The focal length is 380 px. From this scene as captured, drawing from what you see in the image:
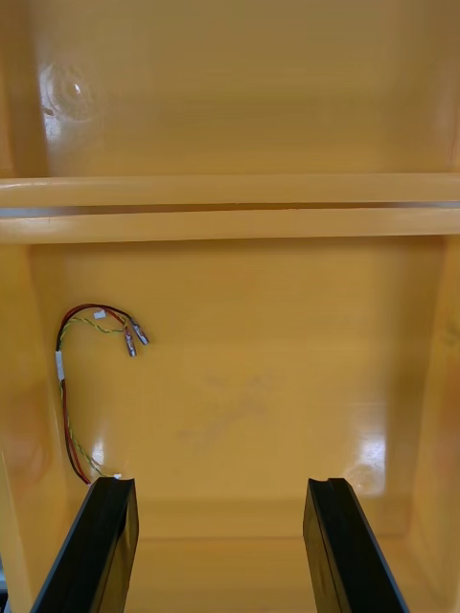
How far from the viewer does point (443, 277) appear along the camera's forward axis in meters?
0.275

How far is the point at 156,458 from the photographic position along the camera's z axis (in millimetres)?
315

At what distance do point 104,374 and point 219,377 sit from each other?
0.296ft

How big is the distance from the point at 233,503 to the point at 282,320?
16.9 cm

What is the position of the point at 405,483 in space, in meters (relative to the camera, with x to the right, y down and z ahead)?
(0.159, 0.153, 0.323)

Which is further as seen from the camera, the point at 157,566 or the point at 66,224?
the point at 157,566

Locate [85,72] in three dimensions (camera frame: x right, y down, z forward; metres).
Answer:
(-0.088, -0.152, 0.243)

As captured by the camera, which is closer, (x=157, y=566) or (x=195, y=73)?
(x=195, y=73)

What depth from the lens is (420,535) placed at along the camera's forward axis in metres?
0.319

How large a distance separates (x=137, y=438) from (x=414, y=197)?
264mm

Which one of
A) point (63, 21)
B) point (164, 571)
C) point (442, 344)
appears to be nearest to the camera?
point (63, 21)

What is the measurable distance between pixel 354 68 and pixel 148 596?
0.413 m

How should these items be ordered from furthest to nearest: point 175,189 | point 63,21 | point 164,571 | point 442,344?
point 164,571
point 442,344
point 63,21
point 175,189

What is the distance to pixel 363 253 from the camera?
27.4cm

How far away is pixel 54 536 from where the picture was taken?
1.010 ft

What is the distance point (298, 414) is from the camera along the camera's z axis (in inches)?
12.04

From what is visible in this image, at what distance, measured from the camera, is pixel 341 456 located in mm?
316

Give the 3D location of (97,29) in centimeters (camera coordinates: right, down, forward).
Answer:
(-7.9, -17.5, 23.6)

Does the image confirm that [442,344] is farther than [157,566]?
No

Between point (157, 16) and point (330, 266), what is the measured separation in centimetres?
19.8

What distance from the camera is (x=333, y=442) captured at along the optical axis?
31.2 cm

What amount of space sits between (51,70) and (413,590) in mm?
468

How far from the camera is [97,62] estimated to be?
0.241 meters
